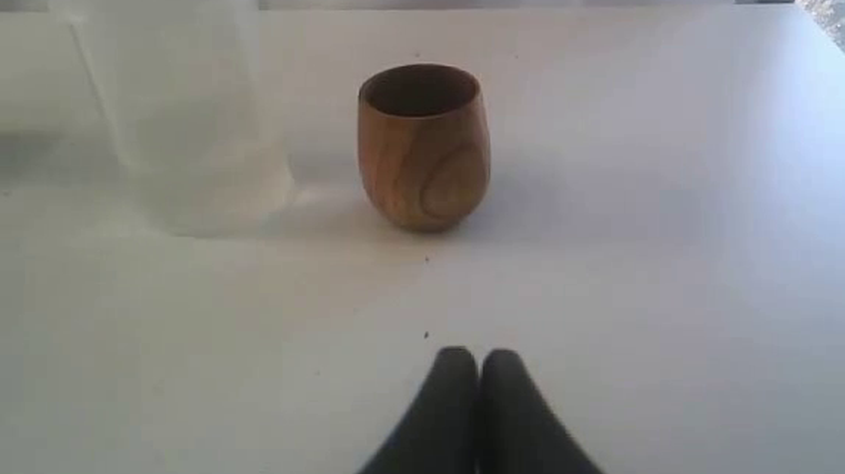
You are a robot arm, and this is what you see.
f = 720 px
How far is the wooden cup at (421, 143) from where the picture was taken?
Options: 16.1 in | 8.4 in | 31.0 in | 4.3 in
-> 16.1 in
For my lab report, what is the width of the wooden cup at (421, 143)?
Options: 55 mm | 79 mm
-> 79 mm
